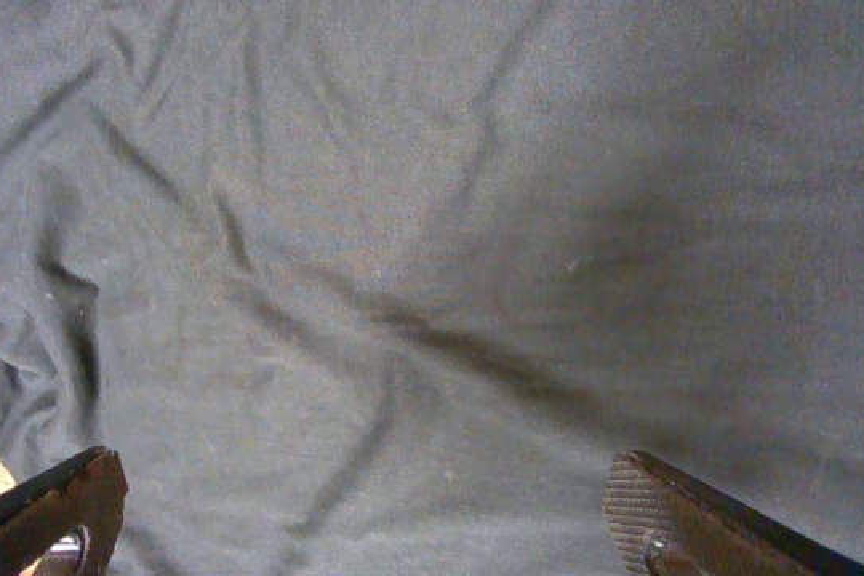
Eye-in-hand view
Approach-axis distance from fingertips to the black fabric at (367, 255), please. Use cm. 12.7 cm
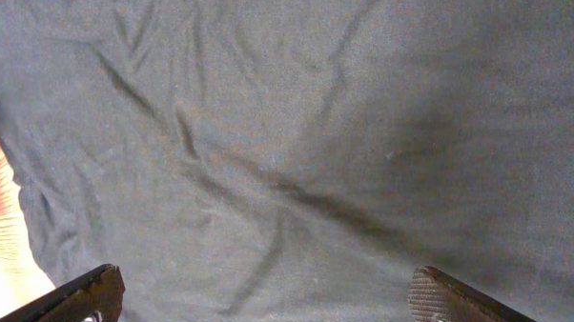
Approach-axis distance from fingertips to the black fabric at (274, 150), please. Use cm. 12.4 cm
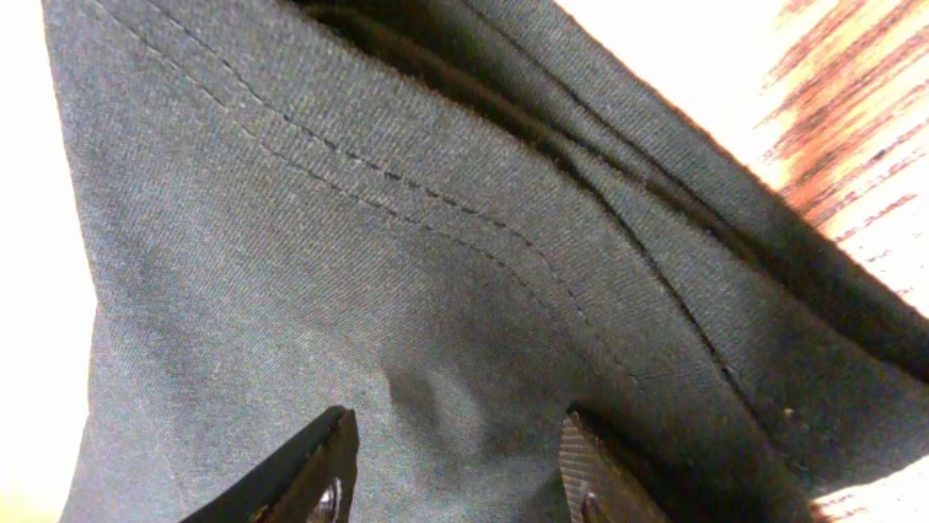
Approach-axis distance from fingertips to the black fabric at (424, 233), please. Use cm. 0.5 cm
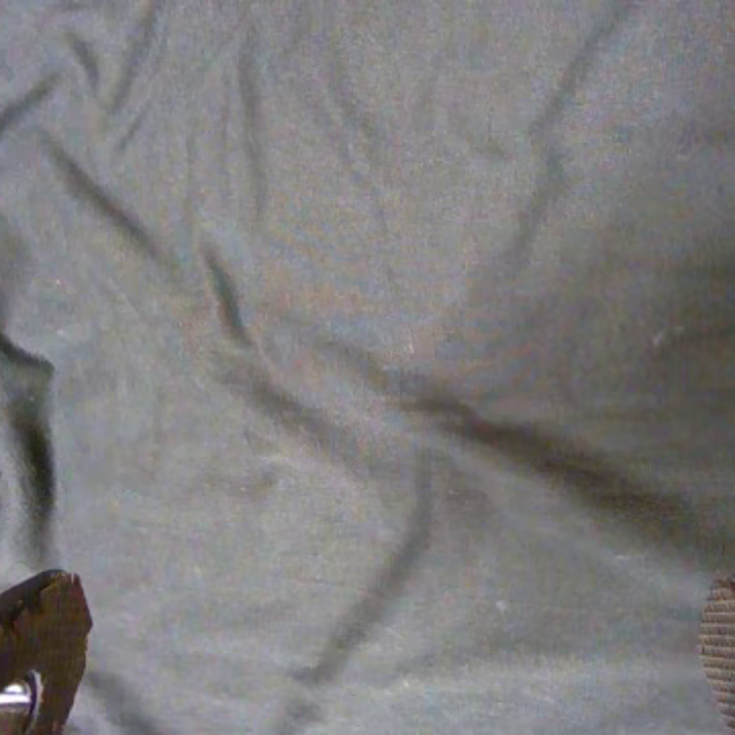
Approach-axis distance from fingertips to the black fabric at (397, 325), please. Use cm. 12.7 cm
